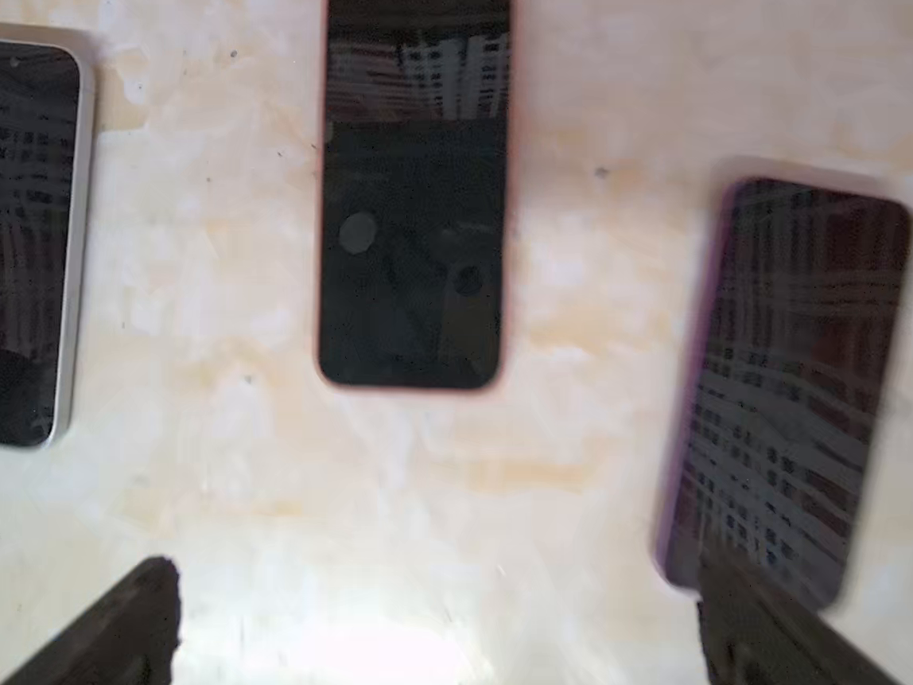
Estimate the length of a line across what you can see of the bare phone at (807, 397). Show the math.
Actual size ≈ 6.8 cm
Opposite edges: (691, 374), (878, 411)
Size in the image = √((878 - 691)² + (411 - 374)²) = 191 px
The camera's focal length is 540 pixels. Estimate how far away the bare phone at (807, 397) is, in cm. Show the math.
Distance = focal length · actual size / size in the image = 540 · 6.8 / 191 = 19.2 cm
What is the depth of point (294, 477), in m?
0.211
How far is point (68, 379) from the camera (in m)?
0.210
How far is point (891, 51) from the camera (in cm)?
20.3
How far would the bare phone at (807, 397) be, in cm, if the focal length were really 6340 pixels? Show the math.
Distance = focal length · actual size / size in the image = 6340 · 6.8 / 191 = 225.7 cm
